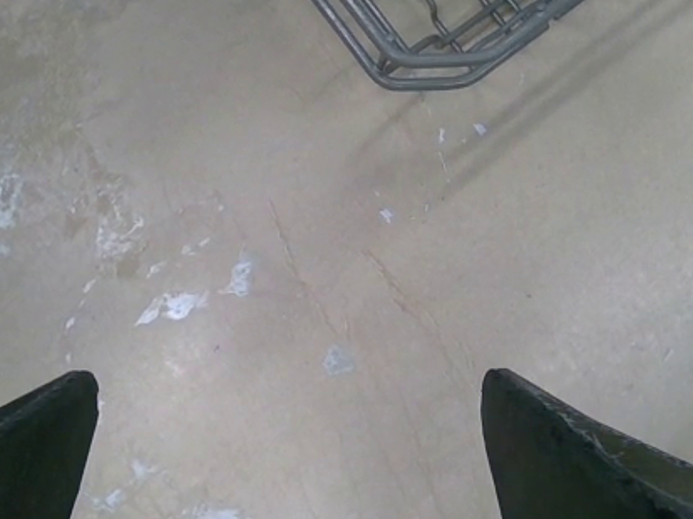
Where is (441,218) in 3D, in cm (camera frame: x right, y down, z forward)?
(5.2, -2.3, 36.6)

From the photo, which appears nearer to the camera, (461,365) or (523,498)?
(523,498)

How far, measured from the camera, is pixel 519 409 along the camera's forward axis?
122mm

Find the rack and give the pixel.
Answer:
[432,57]

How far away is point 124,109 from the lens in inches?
13.99

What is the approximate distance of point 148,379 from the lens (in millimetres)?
352

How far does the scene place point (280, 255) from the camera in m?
0.359

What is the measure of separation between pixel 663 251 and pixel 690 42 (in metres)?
0.121

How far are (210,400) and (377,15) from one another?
0.231 metres

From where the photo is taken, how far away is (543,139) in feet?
1.221

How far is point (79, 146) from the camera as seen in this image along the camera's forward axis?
13.90 inches

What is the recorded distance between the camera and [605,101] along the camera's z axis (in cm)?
37.6

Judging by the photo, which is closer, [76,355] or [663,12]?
[76,355]

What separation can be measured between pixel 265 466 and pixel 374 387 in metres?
0.074

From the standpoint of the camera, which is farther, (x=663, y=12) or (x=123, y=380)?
(x=663, y=12)

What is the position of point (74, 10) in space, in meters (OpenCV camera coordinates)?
(-0.150, -0.137, 0.355)

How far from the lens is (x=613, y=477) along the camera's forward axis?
0.085 meters

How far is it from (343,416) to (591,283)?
0.158 m
